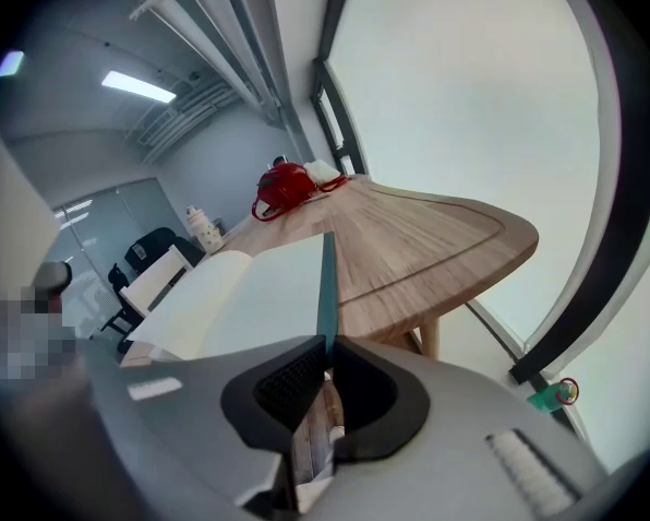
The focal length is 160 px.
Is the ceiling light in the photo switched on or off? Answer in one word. On
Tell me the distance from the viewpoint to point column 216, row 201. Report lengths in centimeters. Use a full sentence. From where the picture was taken, point column 216, row 201 is about 308.4 cm away.
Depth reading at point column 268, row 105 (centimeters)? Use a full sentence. The camera sees point column 268, row 105 at a depth of 180.4 cm.
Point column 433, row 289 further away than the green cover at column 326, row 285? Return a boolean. False
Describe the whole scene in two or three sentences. A gripper with black fingertips is in front of a wooden table in a room with pale walls and exposed pipes along the ceiling. An open book with blank pages lies on the table, with a red bag and a light-coloured bottle farther back. Large bright windows with dark frames are on the right, and chairs and glass panels are on the left.
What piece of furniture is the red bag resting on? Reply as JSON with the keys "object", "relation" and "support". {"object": "red bag", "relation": "on", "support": "wooden table"}
